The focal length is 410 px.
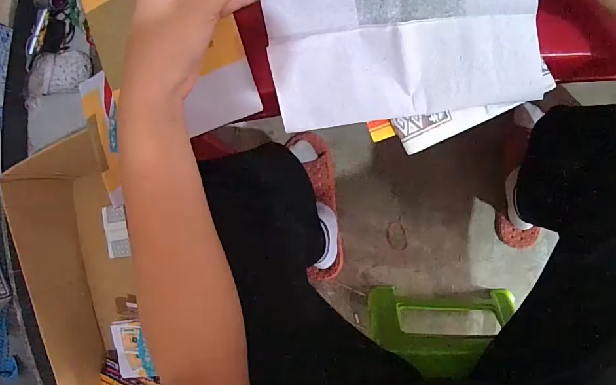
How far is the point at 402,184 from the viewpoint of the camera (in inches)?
29.70

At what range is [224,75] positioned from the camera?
29.2 cm

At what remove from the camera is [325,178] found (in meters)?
0.750

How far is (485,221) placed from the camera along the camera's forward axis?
0.707 metres

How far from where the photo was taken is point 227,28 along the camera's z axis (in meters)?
0.277

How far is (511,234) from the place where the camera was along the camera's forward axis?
68.5cm

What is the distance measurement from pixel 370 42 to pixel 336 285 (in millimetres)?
595

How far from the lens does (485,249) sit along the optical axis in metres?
0.713

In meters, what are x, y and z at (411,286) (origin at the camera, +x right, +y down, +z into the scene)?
(0.197, 0.182, 0.750)

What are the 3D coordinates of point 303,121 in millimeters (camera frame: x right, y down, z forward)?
(-4, -50, 282)

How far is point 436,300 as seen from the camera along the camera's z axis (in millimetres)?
743

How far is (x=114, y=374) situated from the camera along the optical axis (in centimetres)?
83.4

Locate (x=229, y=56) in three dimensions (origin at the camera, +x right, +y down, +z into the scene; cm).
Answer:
(-6.2, -10.0, 28.6)
